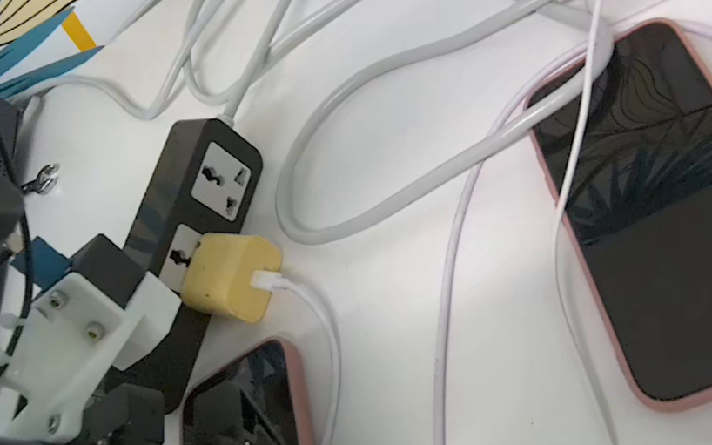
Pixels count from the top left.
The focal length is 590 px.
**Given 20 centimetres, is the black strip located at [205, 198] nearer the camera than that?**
no

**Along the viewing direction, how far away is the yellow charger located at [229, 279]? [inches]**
12.4 inches

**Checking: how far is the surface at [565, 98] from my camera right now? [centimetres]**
24.5 centimetres

